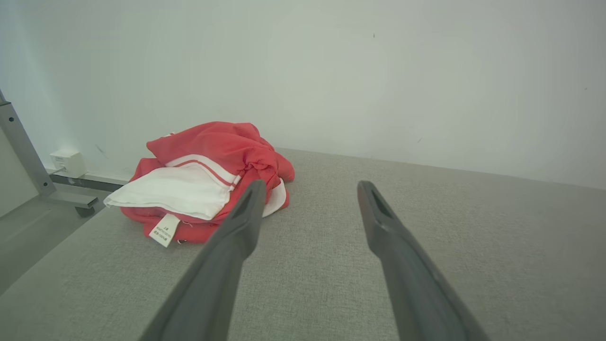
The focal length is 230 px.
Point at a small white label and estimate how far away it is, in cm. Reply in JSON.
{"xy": [163, 232], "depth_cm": 23.9}
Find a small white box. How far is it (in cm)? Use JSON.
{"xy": [68, 160], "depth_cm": 76.5}
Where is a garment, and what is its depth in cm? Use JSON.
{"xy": [188, 183], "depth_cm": 25.9}
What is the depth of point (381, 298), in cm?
21.8
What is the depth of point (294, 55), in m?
0.579
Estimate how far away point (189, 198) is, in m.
0.247
